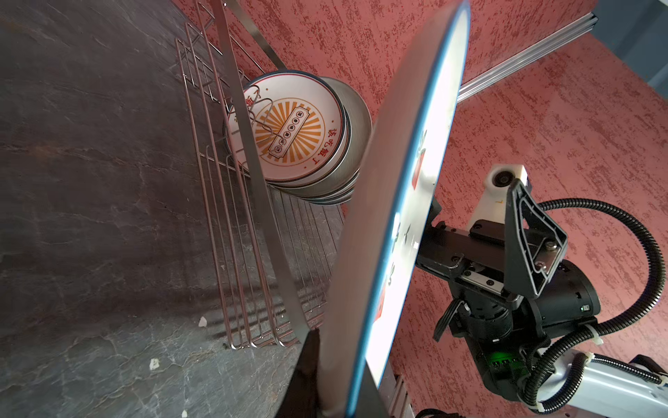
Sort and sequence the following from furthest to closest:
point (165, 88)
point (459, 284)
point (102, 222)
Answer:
1. point (165, 88)
2. point (459, 284)
3. point (102, 222)

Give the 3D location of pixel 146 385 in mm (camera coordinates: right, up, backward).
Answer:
(-130, -117, -165)

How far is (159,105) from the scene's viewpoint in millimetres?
275

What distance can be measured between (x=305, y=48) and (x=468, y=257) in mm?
539

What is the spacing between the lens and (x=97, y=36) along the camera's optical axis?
0.779ft

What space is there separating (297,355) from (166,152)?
289 mm

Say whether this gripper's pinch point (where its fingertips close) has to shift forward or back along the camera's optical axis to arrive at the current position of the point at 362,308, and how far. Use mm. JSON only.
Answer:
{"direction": "back", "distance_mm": 38}

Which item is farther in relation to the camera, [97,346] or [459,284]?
[459,284]

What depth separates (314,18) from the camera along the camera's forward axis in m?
0.495

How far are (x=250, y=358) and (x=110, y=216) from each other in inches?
7.22

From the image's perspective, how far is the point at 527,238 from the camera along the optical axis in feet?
0.618

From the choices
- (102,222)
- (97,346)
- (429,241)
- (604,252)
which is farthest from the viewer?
(604,252)

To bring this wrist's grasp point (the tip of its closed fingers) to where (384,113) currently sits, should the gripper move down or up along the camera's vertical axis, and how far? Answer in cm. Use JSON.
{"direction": "up", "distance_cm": 7.5}

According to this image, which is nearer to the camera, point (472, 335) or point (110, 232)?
point (110, 232)

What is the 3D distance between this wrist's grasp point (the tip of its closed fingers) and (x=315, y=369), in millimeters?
24

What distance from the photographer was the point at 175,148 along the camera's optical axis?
27.1cm

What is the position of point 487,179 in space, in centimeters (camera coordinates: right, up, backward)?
(18.4, 3.1, -27.6)

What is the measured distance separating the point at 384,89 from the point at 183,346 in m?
0.755

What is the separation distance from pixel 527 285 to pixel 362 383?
6.58 inches

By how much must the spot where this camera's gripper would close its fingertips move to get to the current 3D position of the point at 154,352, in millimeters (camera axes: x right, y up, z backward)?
(-133, -52, -83)

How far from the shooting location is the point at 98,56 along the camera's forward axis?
9.04 inches

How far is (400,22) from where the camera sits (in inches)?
21.88

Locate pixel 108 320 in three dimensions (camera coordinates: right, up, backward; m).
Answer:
(-0.153, -0.072, -0.160)

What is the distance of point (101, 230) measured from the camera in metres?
0.177

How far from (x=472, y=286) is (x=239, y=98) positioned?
0.269m

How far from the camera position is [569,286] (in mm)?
237

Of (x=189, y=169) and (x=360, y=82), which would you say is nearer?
(x=189, y=169)
